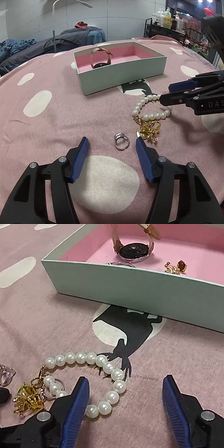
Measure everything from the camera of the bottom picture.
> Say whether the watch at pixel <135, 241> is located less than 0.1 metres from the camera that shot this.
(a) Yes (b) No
b
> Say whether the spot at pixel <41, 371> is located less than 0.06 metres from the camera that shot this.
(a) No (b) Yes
a
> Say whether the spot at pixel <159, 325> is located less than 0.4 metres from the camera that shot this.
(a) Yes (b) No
a
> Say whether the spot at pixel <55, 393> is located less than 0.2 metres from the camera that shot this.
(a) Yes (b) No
a
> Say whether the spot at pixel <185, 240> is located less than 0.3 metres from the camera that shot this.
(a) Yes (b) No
a
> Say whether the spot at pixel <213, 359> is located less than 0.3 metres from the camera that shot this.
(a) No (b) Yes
b
